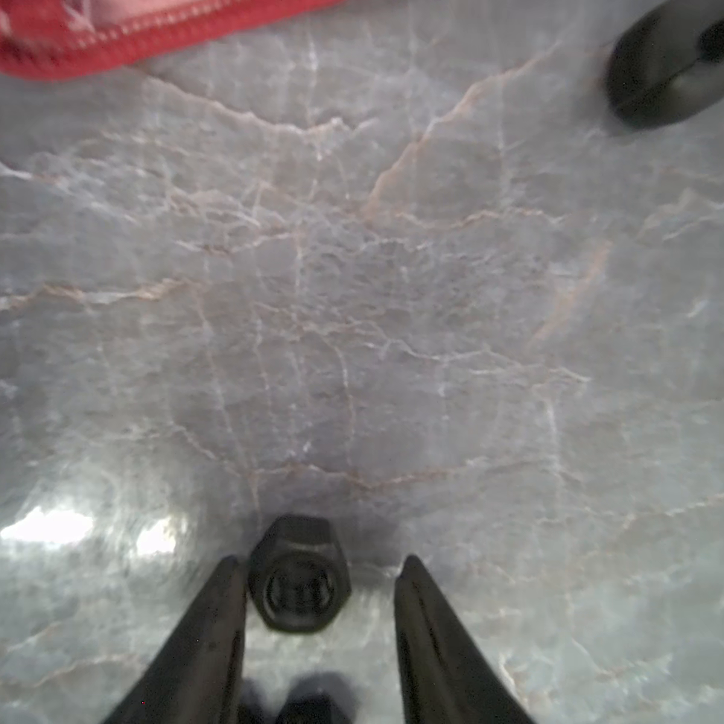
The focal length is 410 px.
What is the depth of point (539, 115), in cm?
8.6
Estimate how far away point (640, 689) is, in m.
0.112
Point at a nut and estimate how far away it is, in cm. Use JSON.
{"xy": [299, 571], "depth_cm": 8.7}
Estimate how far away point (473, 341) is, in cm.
9.2
